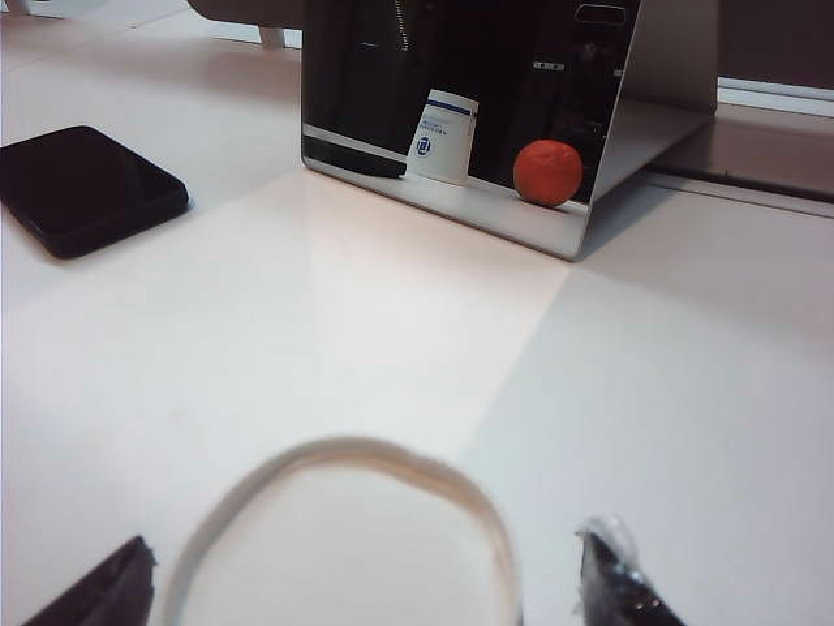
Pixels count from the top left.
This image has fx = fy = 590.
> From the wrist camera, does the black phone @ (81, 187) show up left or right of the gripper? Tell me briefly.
left
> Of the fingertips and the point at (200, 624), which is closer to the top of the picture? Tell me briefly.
The fingertips are nearer the top of the picture than the point at (200, 624).
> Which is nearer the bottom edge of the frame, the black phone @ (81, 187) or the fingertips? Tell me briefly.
The fingertips are nearer the bottom of the frame than the black phone @ (81, 187).
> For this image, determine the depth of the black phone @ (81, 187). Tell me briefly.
It's about 35.1 cm away.
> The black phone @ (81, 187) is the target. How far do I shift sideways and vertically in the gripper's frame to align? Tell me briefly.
Shift 19.9 cm left and 3.9 cm down.
